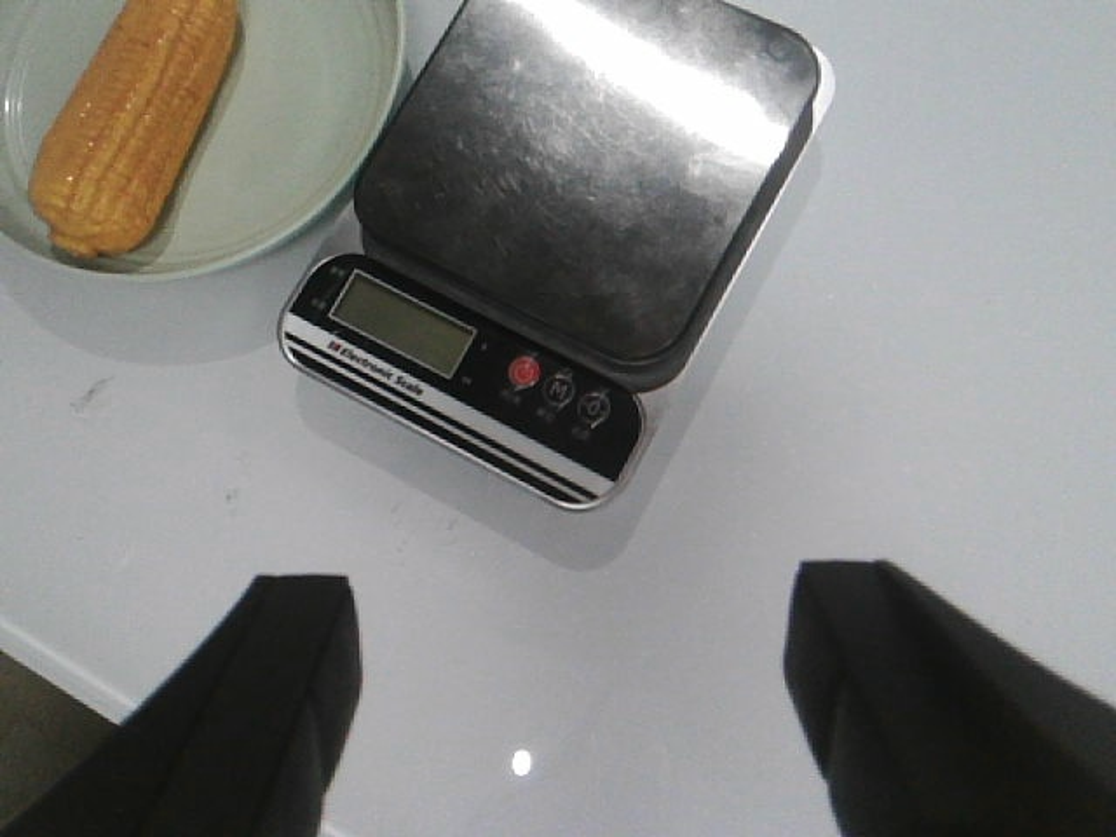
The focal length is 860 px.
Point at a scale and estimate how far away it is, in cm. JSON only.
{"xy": [576, 175], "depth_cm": 32.0}
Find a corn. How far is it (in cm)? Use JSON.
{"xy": [114, 152], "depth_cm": 32.9}
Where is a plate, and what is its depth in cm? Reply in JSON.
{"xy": [311, 82], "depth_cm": 37.3}
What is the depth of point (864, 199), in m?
0.352
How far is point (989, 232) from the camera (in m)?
0.345
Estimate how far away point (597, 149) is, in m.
0.322
